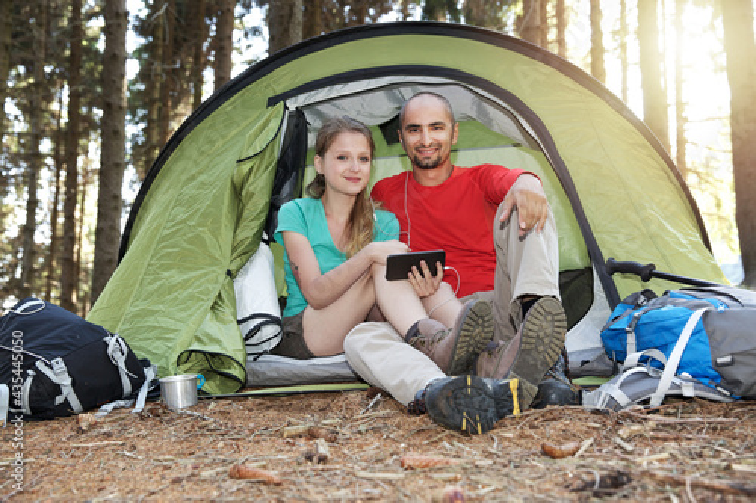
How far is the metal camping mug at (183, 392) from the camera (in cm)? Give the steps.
Endpoints: (158, 380), (202, 380)
Real size ≈ 16.6 cm
Size in the image = 202 − 158 = 44 px
Focal length ≈ 560 px
Depth = focal length × real size ÷ size in the image = 560 × 16.6 ÷ 44 = 211.3 cm
